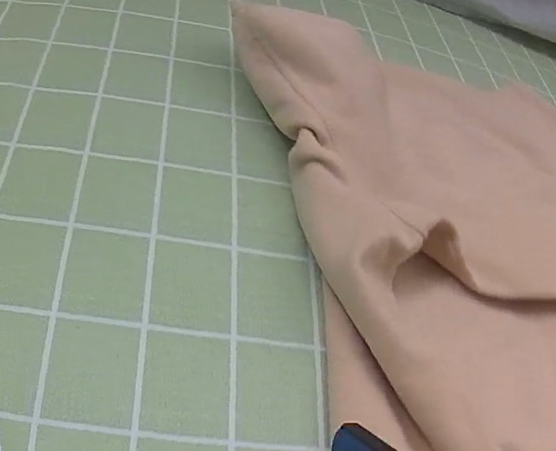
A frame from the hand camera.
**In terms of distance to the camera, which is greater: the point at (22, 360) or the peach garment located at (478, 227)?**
peach garment located at (478, 227)

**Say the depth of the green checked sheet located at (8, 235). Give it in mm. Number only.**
240

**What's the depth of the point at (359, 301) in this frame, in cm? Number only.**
24.8

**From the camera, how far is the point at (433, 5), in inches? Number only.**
20.8

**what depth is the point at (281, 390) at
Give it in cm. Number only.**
23.7

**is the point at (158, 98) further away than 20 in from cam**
no

